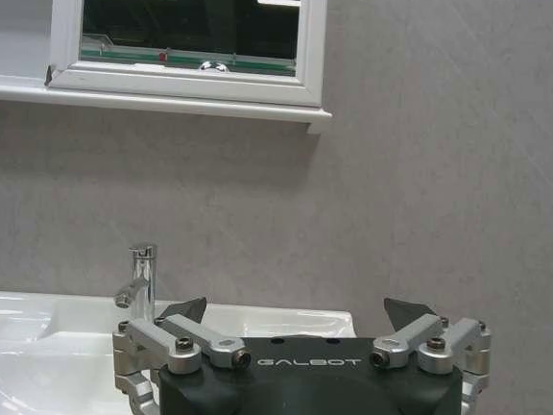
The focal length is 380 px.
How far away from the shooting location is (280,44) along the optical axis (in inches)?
26.93

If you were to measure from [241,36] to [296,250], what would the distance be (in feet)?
1.377

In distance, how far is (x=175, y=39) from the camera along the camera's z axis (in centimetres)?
68.6

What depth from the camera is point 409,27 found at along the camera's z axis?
769mm

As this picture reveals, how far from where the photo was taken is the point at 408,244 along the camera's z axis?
30.09 inches

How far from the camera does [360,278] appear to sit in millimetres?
761

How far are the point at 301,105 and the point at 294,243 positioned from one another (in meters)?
0.271

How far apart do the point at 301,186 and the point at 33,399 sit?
596 millimetres

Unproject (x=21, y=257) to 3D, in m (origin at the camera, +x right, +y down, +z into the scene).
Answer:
(-0.511, 0.101, 0.739)

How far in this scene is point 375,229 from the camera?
0.763 meters

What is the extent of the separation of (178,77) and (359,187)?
402 millimetres

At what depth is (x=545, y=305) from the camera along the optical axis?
0.766 metres

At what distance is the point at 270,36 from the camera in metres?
0.686

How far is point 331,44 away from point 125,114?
0.440 m

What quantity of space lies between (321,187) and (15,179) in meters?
0.612

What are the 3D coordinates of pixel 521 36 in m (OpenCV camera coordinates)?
(0.508, -0.353, 0.772)

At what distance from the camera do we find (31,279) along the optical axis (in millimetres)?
739

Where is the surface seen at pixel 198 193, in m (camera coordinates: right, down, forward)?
(-0.157, -0.028, 0.751)
